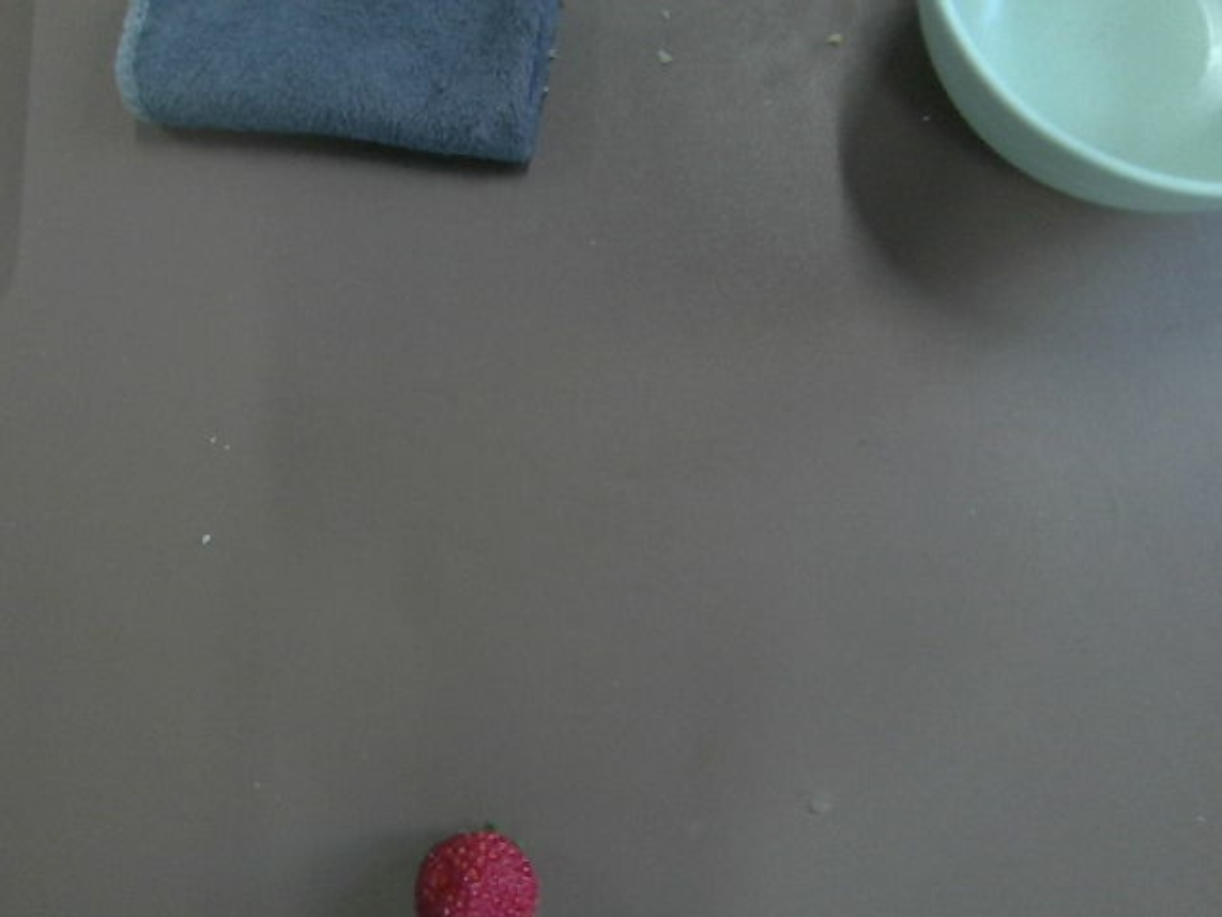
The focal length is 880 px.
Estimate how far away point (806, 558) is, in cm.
24.8
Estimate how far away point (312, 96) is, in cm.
25.5
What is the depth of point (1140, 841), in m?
0.237
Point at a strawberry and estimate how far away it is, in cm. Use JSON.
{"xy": [478, 874], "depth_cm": 22.4}
